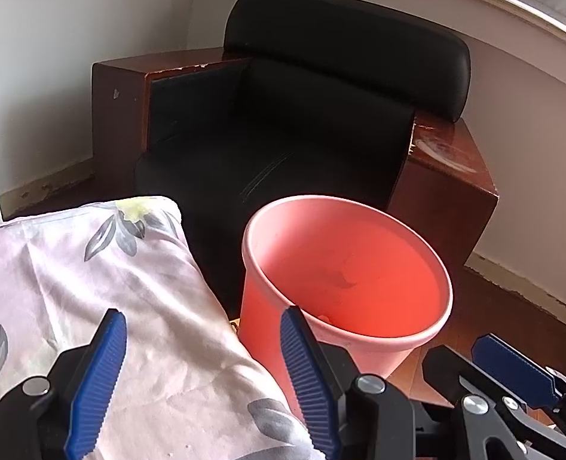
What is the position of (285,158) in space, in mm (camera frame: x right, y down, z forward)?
(9, -180, 918)

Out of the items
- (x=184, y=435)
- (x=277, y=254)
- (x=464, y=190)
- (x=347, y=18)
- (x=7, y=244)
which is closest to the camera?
(x=184, y=435)

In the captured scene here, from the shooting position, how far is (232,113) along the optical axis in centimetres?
110.4

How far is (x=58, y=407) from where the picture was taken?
0.06 m

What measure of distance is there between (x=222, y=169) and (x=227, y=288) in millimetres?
260

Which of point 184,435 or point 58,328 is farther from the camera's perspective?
point 58,328

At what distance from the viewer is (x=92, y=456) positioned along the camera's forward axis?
17.8cm

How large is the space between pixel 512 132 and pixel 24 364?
54.44 inches

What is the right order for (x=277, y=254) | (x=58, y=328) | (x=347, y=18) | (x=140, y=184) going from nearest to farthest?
(x=58, y=328), (x=277, y=254), (x=140, y=184), (x=347, y=18)

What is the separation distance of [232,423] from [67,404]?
0.19 meters

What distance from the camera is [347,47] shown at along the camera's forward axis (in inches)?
40.02

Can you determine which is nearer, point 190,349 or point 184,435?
point 184,435

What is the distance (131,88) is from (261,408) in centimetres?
71.8

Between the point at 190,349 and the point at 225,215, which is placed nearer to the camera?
the point at 190,349

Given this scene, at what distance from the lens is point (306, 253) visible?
1.560ft

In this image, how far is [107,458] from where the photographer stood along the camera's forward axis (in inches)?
7.13

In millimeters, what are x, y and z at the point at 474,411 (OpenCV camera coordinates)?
(47, 42, 71)

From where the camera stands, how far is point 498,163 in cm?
114.0

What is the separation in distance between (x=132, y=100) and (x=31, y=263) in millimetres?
560

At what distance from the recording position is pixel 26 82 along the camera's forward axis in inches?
34.41

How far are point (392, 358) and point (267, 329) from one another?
0.11m

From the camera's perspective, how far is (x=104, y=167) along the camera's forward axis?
0.86 meters

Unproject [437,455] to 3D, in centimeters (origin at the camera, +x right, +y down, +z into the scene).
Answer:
(4.0, 5.3, 7.2)
